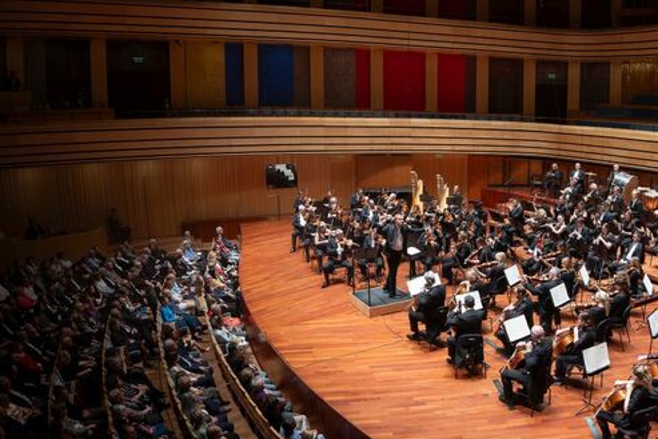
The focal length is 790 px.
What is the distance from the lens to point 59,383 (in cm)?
861

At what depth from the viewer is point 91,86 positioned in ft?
60.2

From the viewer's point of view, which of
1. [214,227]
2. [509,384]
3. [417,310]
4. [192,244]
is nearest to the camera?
[509,384]

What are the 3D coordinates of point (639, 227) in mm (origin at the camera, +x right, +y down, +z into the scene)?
(4812, 125, 11792)

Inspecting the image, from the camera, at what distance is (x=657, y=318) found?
7078mm

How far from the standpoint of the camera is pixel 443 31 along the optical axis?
20.0 metres

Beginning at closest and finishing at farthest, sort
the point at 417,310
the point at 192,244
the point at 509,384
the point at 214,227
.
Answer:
the point at 509,384 → the point at 417,310 → the point at 192,244 → the point at 214,227

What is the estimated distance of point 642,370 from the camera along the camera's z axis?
6.51m

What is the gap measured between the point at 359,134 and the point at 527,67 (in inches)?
219

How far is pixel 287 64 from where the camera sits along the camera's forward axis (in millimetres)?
19895

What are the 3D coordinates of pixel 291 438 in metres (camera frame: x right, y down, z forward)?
(-0.33, 2.05, 7.53)

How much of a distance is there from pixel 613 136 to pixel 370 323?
9.49m

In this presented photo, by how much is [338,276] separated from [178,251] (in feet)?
14.6

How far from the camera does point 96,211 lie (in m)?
17.5

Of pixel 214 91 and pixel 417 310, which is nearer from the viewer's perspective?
pixel 417 310

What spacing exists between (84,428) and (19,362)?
1712mm

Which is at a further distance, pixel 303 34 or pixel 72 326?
pixel 303 34

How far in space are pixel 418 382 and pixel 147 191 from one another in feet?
36.0

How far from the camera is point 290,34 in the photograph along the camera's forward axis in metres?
18.8

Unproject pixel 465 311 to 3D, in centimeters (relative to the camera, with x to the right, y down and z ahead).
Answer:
(149, 101, 854)

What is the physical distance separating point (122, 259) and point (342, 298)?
4.20 meters

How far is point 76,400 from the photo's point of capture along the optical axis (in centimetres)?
830

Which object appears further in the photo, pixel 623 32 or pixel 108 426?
pixel 623 32
